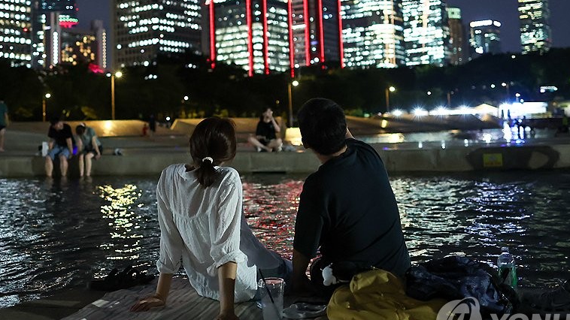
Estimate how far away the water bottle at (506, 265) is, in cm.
443.4
